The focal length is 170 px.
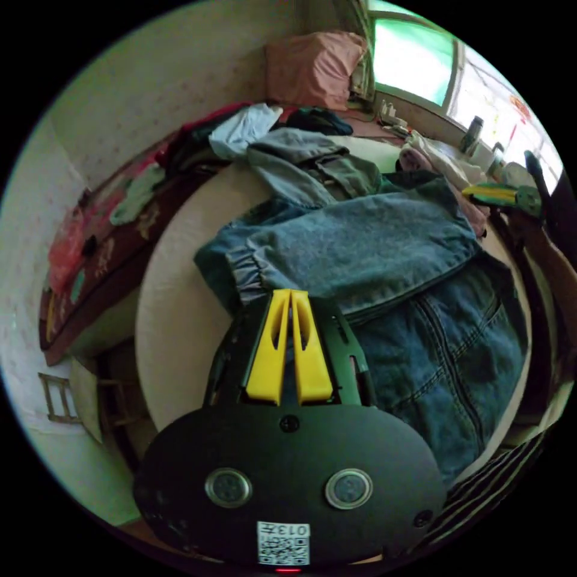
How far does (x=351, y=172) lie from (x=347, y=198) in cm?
7.6

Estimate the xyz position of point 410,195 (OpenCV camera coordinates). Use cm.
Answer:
(22.9, -18.6, 24.0)

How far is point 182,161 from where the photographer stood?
0.385 meters

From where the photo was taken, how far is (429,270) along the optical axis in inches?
7.37

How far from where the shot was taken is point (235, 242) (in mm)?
209

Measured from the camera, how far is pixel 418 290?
18.7 centimetres

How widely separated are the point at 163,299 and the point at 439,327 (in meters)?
0.427

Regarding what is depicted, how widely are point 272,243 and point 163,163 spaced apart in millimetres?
845

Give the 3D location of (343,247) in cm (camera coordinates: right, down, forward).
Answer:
(7.1, -6.0, 21.3)

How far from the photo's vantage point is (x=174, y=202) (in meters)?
0.428

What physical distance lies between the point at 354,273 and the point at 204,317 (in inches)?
8.52

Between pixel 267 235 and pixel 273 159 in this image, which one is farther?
pixel 273 159

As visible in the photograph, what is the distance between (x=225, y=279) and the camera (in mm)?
198

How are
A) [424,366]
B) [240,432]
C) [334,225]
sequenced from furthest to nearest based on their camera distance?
[334,225], [424,366], [240,432]

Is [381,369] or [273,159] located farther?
[273,159]

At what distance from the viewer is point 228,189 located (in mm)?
328

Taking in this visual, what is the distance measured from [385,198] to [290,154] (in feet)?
0.696

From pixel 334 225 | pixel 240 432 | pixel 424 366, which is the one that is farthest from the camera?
pixel 334 225

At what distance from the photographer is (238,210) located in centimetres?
29.8

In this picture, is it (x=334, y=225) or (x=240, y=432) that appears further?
(x=334, y=225)

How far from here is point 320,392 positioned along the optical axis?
0.062 metres

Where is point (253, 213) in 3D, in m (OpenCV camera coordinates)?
(-0.063, -0.137, 0.269)

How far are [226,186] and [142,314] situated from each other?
330 millimetres
